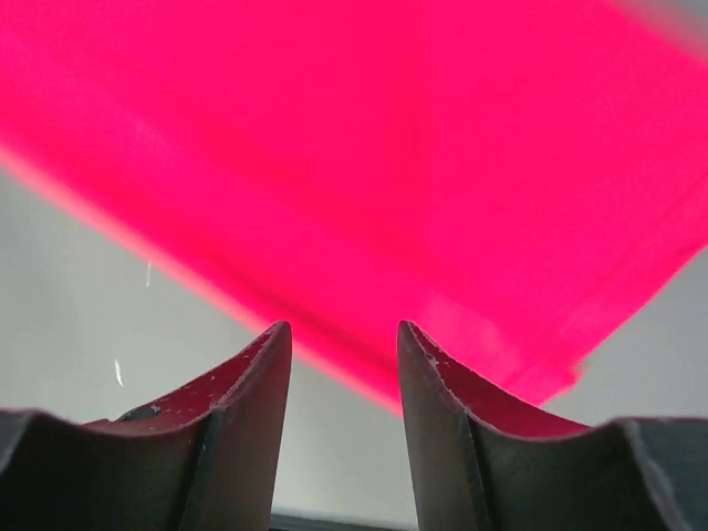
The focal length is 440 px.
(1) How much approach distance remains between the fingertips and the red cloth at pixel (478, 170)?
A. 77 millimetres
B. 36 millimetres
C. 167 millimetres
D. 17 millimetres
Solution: A
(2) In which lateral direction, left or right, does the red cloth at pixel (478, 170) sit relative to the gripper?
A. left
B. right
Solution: B
